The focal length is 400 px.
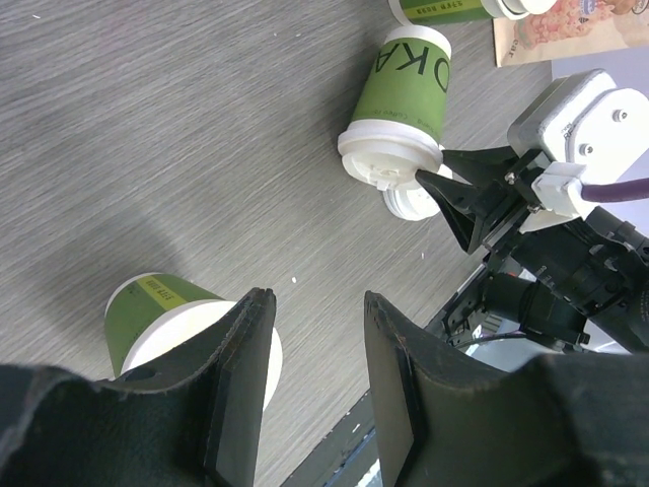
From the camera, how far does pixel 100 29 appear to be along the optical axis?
0.771 ft

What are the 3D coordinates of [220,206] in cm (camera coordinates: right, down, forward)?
(-8.1, -3.0, 30.7)

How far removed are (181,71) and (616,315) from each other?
0.308 metres

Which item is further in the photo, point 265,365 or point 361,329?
point 361,329

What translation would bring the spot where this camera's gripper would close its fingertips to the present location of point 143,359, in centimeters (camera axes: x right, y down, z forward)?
(-8.1, 3.4, 3.3)

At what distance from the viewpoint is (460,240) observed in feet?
1.052

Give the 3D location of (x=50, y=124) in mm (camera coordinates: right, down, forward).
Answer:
(-161, -71, 230)

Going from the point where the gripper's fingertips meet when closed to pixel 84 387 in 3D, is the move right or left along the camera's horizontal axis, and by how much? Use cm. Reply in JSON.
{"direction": "left", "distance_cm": 1.9}

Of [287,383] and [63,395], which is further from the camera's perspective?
[287,383]

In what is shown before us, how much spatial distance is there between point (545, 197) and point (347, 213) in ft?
0.692

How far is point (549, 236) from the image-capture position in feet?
0.785

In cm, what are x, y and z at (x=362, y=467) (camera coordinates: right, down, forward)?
(4.6, 27.5, 49.1)

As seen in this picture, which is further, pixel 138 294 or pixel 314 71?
pixel 314 71

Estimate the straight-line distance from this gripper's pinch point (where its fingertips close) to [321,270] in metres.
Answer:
0.237

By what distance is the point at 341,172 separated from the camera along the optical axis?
14.75 inches

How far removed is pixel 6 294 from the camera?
0.234m

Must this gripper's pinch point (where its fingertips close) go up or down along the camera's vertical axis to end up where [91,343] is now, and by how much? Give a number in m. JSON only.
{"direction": "down", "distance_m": 0.048}

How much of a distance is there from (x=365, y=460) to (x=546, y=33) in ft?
1.776

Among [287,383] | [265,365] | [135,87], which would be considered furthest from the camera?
[287,383]

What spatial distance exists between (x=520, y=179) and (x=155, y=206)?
232 millimetres

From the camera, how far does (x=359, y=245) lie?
0.410 meters

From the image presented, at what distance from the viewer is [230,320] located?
0.106 metres

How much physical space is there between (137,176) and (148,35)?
0.090 meters

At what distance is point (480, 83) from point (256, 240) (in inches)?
13.61

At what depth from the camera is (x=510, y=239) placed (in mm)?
237

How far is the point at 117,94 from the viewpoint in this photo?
247 mm

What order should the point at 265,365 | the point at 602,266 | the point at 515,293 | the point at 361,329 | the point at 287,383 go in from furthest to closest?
the point at 515,293, the point at 361,329, the point at 287,383, the point at 602,266, the point at 265,365
